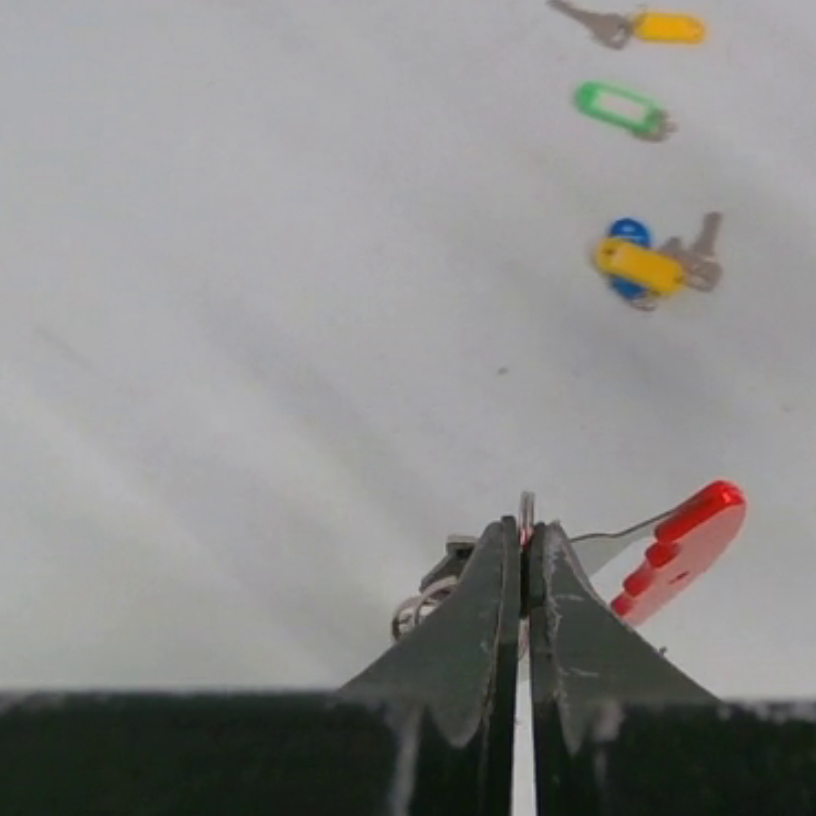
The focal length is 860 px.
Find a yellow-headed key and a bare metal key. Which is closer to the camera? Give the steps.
Yellow-headed key: at (627, 261), depth: about 44.2 cm
Bare metal key: at (612, 29), depth: about 51.7 cm
Depths: 44.2 < 51.7
Closer to the camera: yellow-headed key
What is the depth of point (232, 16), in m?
0.46
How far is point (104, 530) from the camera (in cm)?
34.7
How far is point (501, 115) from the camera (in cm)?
47.4
